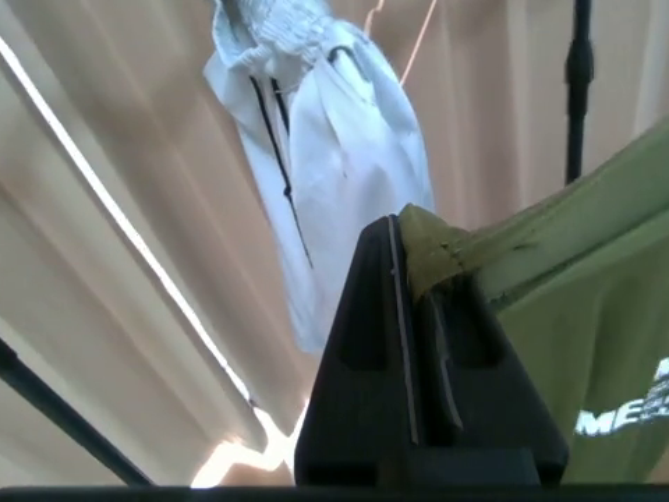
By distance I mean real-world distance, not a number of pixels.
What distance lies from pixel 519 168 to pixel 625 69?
31.6 centimetres

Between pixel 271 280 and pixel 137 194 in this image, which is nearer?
pixel 137 194

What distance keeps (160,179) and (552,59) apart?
0.75m

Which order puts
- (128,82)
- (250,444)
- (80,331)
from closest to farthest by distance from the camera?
(128,82) → (80,331) → (250,444)

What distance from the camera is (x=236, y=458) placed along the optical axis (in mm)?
1108

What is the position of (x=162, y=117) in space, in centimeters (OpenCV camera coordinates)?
(-24.4, -19.0, 66.5)

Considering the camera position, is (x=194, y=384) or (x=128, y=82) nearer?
(x=128, y=82)

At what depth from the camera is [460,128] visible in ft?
2.83

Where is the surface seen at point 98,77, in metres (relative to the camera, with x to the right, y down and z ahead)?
(-0.305, -0.225, 0.608)

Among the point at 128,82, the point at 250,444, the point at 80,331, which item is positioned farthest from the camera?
the point at 250,444

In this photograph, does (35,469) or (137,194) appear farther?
(35,469)

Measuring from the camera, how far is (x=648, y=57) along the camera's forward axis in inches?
37.21

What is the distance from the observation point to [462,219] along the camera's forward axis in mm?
986

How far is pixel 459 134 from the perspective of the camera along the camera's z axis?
0.87m

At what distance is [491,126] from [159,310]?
0.71m

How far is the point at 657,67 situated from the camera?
97.0 centimetres

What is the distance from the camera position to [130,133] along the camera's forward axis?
2.147 feet

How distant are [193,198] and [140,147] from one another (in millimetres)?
111

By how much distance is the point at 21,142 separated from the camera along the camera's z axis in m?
0.61

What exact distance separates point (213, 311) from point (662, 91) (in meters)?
1.13

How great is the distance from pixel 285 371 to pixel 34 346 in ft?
1.57

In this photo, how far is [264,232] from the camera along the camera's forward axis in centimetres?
82.1

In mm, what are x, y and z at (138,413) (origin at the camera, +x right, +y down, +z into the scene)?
(-388, 324, 928)
